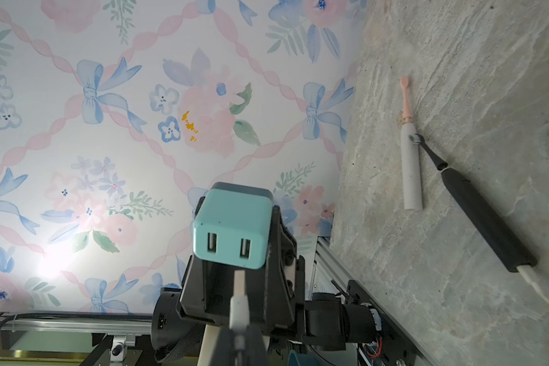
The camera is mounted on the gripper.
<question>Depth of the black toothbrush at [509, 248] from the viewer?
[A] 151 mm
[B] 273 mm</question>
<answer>[B] 273 mm</answer>
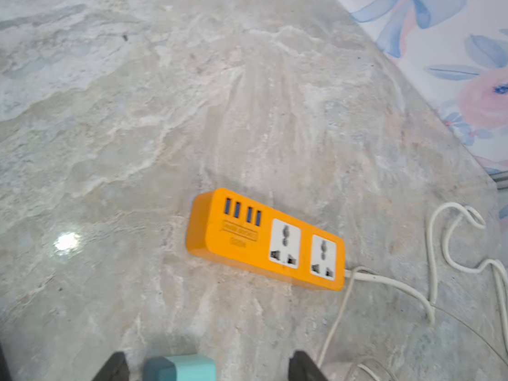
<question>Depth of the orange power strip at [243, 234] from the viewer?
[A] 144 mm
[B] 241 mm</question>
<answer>[B] 241 mm</answer>
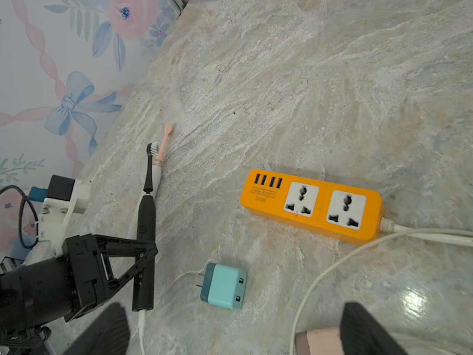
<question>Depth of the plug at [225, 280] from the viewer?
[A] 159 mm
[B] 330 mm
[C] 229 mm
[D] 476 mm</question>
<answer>[B] 330 mm</answer>
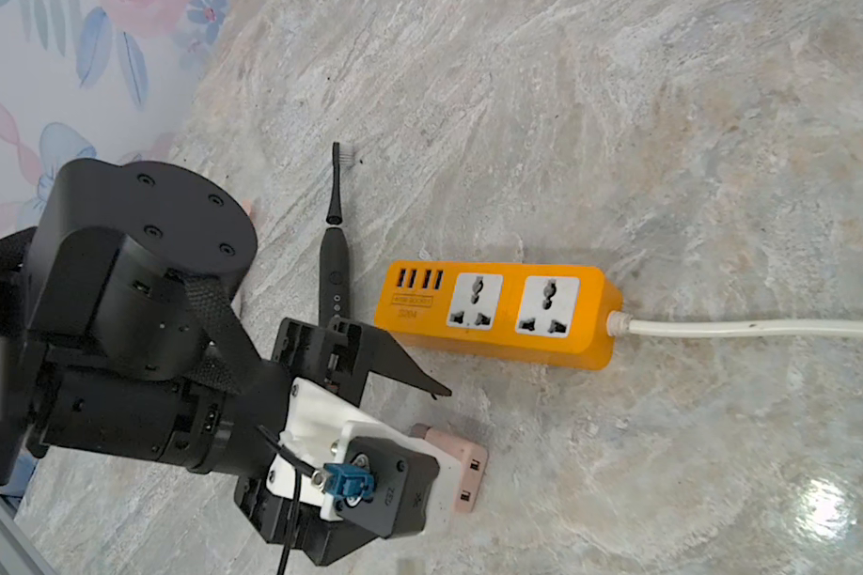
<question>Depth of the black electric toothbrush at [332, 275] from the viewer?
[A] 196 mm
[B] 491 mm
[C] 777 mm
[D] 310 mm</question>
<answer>[B] 491 mm</answer>
